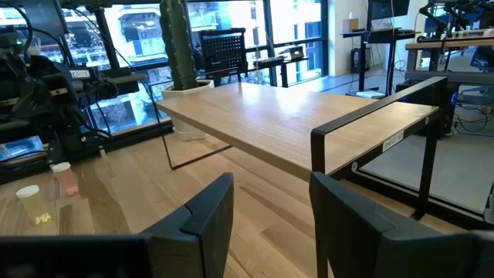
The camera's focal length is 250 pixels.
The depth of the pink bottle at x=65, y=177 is 46.7 cm.
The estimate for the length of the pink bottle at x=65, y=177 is 6.6 cm.
